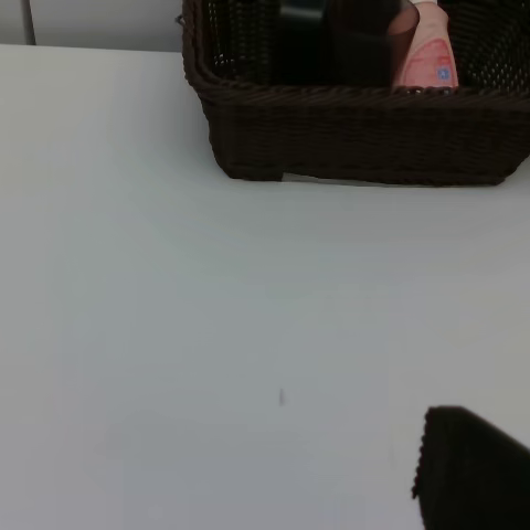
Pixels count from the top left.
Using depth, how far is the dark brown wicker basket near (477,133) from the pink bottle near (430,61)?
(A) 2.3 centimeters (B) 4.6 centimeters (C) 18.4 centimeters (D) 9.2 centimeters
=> D
